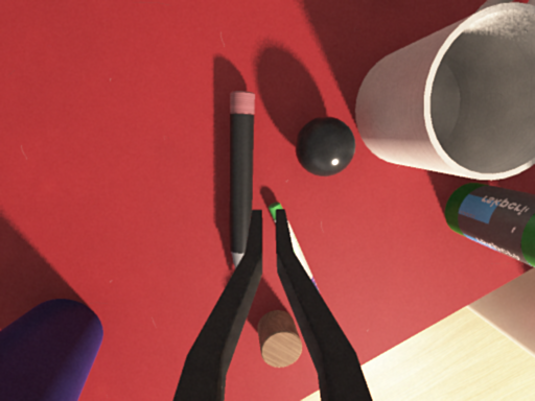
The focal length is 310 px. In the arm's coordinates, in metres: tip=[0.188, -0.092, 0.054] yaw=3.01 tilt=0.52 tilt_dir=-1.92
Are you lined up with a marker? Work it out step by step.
Marker: at (240, 169)
Where the gripper would land: (252, 184)
Gap right in the picture ≈ -0.009 m
Gap up in the picture ≈ 0.011 m
Picture right, in the arm's axes = (cos(yaw), sin(yaw)) = (cos(3.01), sin(3.01)) = (-0.991, 0.131)
Picture up, in the arm's axes = (-sin(yaw), cos(yaw)) = (-0.131, -0.991)
Move = gap right * picture right + gap up * picture up = -0.009 * (-0.991, 0.131) + 0.011 * (-0.131, -0.991) = (0.007, -0.012) m
New position = tip + move = (0.188, -0.092) + (0.007, -0.012) = (0.195, -0.104) m
Distance to move = sqrt(0.007^2 + (-0.012)^2) = 0.014 m
Lined up (within 0.02 m)? 0.014 < 0.02, so yes
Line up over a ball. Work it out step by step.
Ball: at (325, 146)
Where the gripper would land: (252, 184)
Gap right in the picture ≈ 0.043 m
Gap up in the picture ≈ 0.026 m
Picture right, in the arm's axes = (cos(yaw), sin(yaw)) = (cos(3.01), sin(3.01)) = (-0.991, 0.131)
Picture up, in the arm's axes = (-sin(yaw), cos(yaw)) = (-0.131, -0.991)
Move = gap right * picture right + gap up * picture up = 0.043 * (-0.991, 0.131) + 0.026 * (-0.131, -0.991) = (-0.046, -0.020) m
New position = tip + move = (0.188, -0.092) + (-0.046, -0.020) = (0.142, -0.112) m
Distance to move = sqrt((-0.046)^2 + (-0.020)^2) = 0.050 m
Lined up to begin with (within 0.02 m)? 0.050 >= 0.02, so no
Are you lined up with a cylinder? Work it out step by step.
Cylinder: at (279, 338)
Where the gripper would land: (252, 184)
Gap right in the picture ≈ 0.015 m
Gap up in the picture ≈ -0.112 m
Picture right, in the arm's axes = (cos(yaw), sin(yaw)) = (cos(3.01), sin(3.01)) = (-0.991, 0.131)
Picture up, in the arm's axes = (-sin(yaw), cos(yaw)) = (-0.131, -0.991)
Move = gap right * picture right + gap up * picture up = 0.015 * (-0.991, 0.131) + (-0.112) * (-0.131, -0.991) = (0.000, 0.113) m
New position = tip + move = (0.188, -0.092) + (0.000, 0.113) = (0.188, 0.021) m
Distance to move = sqrt(0.000^2 + 0.113^2) = 0.113 m
Lined up (within 0.02 m)? 0.113 >= 0.02, so no
